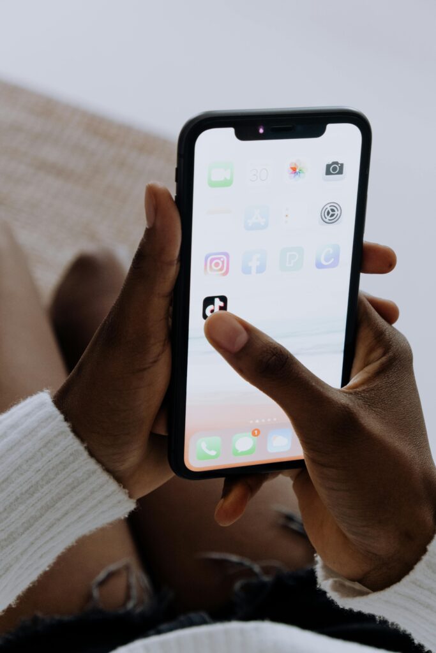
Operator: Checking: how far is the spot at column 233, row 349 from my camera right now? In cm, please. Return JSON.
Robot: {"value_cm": 40.7}
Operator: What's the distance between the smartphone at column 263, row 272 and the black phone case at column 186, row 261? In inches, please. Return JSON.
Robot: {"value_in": 1.3}
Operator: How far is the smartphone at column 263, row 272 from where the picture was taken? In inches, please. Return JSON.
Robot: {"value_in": 17.7}
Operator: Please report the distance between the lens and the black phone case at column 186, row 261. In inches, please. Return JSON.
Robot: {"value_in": 17.1}
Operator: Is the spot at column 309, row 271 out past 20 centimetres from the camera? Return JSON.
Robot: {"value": true}
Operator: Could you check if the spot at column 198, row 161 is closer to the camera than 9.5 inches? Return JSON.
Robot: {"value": false}
